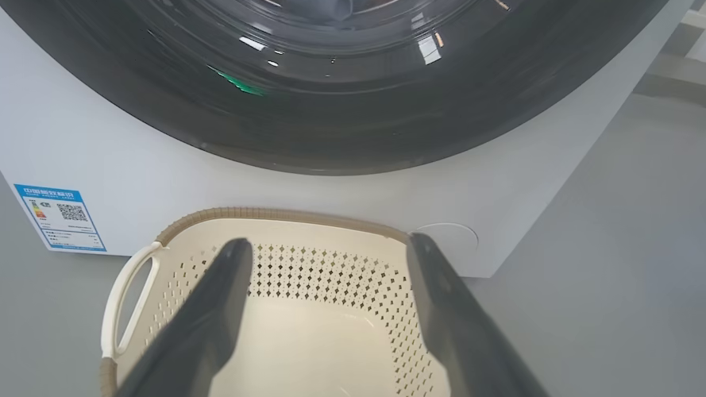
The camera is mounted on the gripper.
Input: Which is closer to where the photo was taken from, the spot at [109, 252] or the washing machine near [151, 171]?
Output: the washing machine near [151, 171]
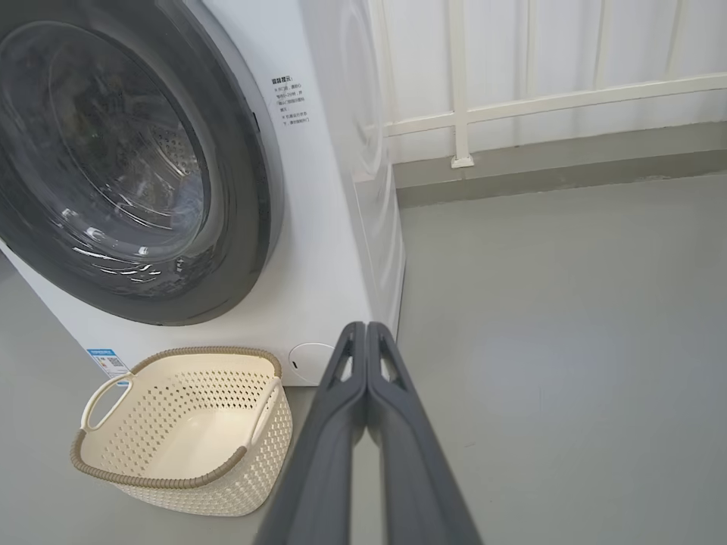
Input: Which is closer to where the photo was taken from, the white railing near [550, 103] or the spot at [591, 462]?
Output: the spot at [591, 462]
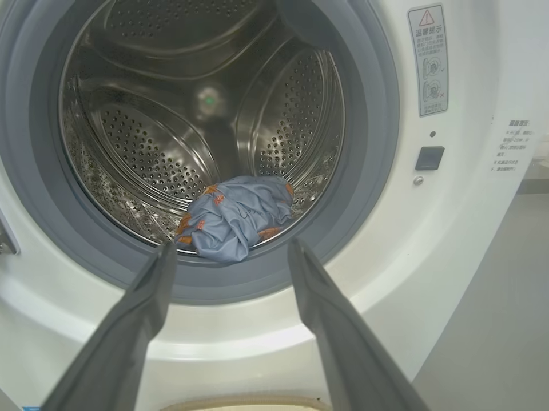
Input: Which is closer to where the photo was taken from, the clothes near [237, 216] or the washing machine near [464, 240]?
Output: the washing machine
